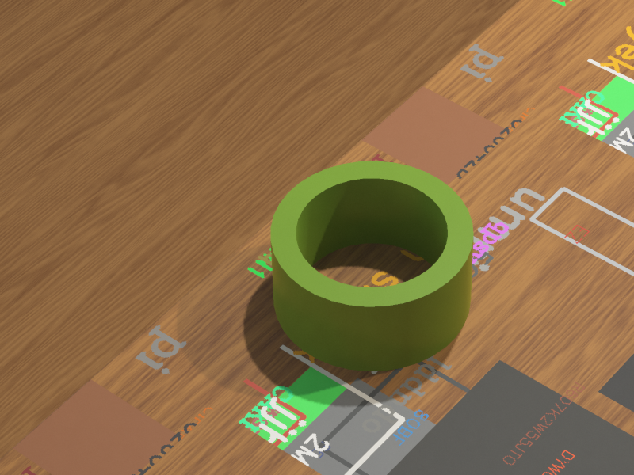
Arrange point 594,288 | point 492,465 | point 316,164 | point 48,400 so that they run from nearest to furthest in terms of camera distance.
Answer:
point 492,465 < point 594,288 < point 48,400 < point 316,164

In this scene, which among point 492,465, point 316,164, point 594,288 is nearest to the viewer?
point 492,465

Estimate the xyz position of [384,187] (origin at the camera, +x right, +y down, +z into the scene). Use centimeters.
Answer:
(3.5, -2.6, 117.2)

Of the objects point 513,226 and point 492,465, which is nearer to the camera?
point 492,465

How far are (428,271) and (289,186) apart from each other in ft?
4.431

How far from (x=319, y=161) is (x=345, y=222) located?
4.294 feet

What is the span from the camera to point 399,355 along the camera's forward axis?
1.135m

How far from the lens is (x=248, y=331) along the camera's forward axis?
3.811 feet

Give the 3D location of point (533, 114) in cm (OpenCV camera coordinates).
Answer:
(12.0, -6.8, 126.9)

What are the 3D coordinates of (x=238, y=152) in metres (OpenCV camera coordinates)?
(-0.086, -0.093, 2.507)

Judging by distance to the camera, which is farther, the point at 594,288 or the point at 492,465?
the point at 594,288

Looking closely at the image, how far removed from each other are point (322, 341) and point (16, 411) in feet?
3.830

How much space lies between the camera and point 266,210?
2.443 meters

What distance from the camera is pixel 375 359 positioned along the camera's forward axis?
1135 mm

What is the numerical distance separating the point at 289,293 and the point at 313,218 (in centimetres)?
5.5

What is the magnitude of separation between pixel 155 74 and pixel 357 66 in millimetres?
229

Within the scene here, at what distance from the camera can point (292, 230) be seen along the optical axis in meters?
1.143

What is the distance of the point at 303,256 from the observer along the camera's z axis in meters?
1.175

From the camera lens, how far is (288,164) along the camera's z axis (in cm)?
249.2

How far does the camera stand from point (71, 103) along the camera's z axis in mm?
2567

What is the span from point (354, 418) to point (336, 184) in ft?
0.408

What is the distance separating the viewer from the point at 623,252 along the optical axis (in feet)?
3.919
